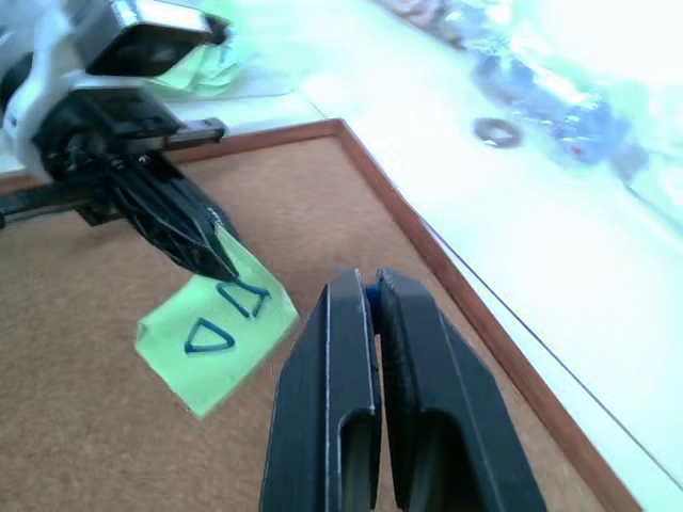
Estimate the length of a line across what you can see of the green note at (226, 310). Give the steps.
Real size ≈ 6.2 cm
Edges: (165, 381), (264, 268)
Apparent size = √((264 - 165)² + (381 - 268)²) = 150 px
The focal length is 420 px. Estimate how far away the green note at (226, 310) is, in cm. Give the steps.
Depth = focal length · real size / apparent size = 420 · 6.2 / 150 = 17.4 cm
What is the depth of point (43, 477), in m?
0.176
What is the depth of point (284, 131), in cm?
33.3
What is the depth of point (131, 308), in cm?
22.9
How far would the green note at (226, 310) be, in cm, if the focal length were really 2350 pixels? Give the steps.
Depth = focal length · real size / apparent size = 2350 · 6.2 / 150 = 97.1 cm
